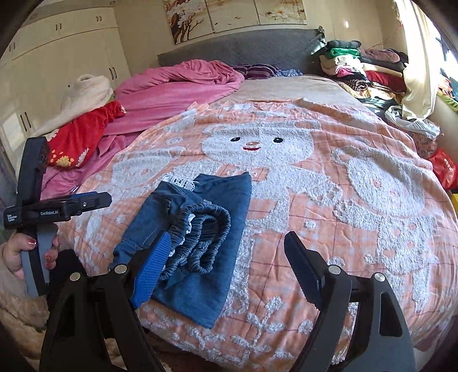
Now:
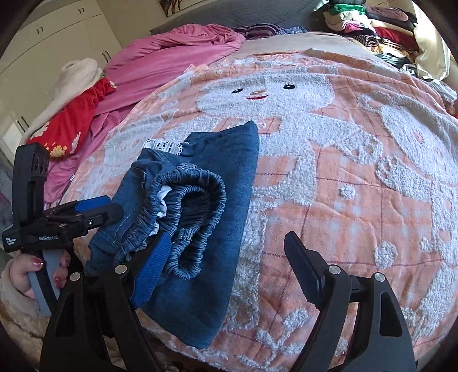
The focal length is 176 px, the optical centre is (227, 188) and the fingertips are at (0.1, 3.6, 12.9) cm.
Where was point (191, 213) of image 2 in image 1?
[204, 233]
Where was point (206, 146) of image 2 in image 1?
[213, 187]
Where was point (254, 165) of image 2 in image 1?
[247, 204]
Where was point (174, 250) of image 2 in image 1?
[197, 253]
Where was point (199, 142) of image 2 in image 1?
[208, 184]
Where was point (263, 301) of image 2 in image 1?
[251, 292]
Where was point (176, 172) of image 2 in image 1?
[201, 205]
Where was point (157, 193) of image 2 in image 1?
[188, 217]
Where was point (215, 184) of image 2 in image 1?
[224, 215]
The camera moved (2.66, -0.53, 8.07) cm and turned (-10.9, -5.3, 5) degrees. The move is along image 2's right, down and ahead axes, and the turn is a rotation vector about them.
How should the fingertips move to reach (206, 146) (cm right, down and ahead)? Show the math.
Match in image 1: (213, 187)
Lens distortion: small
Without the rotation = (213, 187) rotated by (10.9, 5.3, -5) degrees = (228, 154)
Parallax in x = 228 - 206 = 22 px
Pixels from centre = 228 - 227 = 1 px
Depth = (focal length × move right - pixels from centre × move ahead) / parallax = (176 × 2.66 - 1 × 8.07) / 22 = (468.16 - 8.07) / 22 = 460.09 / 22 = 20.9 cm
Right of the camera = (x - centre x) × depth / focal length = (206 - 227) × 20.9 / 176 = -2.5 cm
Down from the camera = (y - centre y) × depth / focal length = (146 - 188) × 20.9 / 176 = -5.0 cm
Offset = (right, down, depth) - fingertips = (-2.5, -5.0, 20.9) - (0.1, 3.6, 12.9) = (-2.6, -8.6, 8.0) cm
Between the fingers? no
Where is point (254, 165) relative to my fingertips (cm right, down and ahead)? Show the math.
Match in image 1: (247, 204)
Lens distortion: small
Without the rotation = (247, 204) rotated by (10.9, 5.3, -5) degrees = (264, 168)
Parallax in x = 264 - 254 = 10 px
Pixels from centre = 264 - 227 = 37 px
Depth = (focal length × move right - pixels from centre × move ahead) / parallax = (176 × 2.66 - 37 × 8.07) / 10 = (468.16 - 298.59) / 10 = 169.57 / 10 = 17.0 cm
Right of the camera = (x - centre x) × depth / focal length = (254 - 227) × 17.0 / 176 = 2.6 cm
Down from the camera = (y - centre y) × depth / focal length = (165 - 188) × 17.0 / 176 = -2.2 cm
Offset = (right, down, depth) - fingertips = (2.6, -2.2, 17.0) - (0.1, 3.6, 12.9) = (2.5, -5.8, 4.1) cm
Between the fingers? no
